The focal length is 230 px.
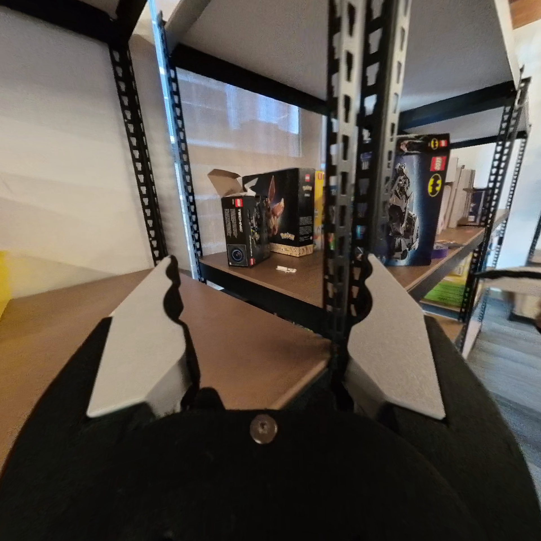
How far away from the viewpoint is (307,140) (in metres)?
1.050

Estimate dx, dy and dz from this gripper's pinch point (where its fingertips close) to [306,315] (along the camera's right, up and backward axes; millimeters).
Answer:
(69, -101, -285)

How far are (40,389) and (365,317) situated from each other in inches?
13.34

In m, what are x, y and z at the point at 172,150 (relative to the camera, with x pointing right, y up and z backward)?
(-0.290, 0.354, -0.671)

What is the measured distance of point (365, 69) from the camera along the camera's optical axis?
26.3cm

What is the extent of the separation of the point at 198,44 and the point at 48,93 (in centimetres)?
39.3

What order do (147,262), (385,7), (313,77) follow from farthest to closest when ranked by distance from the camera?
(313,77)
(147,262)
(385,7)

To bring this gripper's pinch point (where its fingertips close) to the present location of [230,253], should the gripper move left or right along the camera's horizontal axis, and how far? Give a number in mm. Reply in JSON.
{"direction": "left", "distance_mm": 110}

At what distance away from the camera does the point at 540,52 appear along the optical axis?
225.5cm

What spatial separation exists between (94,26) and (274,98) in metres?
0.547

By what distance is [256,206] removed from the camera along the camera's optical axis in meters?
0.628

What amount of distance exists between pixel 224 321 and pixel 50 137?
57.6cm

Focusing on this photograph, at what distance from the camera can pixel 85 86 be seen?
519mm

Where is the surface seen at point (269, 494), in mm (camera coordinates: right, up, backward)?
(0, -41, -41)

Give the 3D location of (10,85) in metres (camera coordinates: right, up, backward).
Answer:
(-0.516, 0.367, -0.450)

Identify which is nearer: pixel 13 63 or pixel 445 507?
pixel 445 507

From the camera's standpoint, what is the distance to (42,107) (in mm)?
484

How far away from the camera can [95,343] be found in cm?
7.5

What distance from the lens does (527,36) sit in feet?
7.497

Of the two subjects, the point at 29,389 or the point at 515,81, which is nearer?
the point at 29,389

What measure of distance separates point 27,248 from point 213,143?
0.571 metres

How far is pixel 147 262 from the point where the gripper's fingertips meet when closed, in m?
0.644

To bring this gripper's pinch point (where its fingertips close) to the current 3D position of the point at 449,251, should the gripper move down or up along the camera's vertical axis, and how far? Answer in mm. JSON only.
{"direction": "up", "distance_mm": 45}

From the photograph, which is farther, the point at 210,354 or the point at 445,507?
the point at 210,354

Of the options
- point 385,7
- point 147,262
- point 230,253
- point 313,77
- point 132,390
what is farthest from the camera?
point 313,77

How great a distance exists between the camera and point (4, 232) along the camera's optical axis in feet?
1.588

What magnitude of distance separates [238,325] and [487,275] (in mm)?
411
